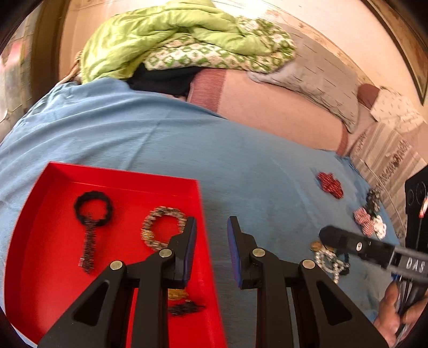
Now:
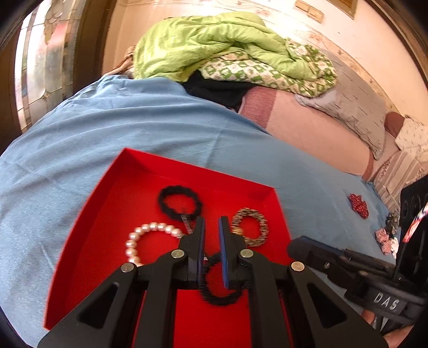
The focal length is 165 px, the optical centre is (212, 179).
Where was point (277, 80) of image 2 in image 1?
[225, 60]
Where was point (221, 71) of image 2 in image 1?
[164, 60]
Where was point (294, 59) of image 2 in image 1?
[244, 35]
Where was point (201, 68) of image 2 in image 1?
[144, 60]
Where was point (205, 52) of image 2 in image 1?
[147, 43]
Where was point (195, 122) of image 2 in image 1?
[130, 119]
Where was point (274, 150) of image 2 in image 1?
[221, 133]
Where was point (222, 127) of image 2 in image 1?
[161, 118]
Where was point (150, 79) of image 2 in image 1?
[94, 81]
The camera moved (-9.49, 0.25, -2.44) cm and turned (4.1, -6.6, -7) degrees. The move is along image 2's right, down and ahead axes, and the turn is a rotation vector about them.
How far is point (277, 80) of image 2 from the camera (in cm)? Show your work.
In image 1: (225, 60)
Lens distortion: too large to triangulate
Depth ~ 49.5 cm
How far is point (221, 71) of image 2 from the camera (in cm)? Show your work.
In image 1: (164, 60)
Lens distortion: too large to triangulate
Depth ~ 50.6 cm
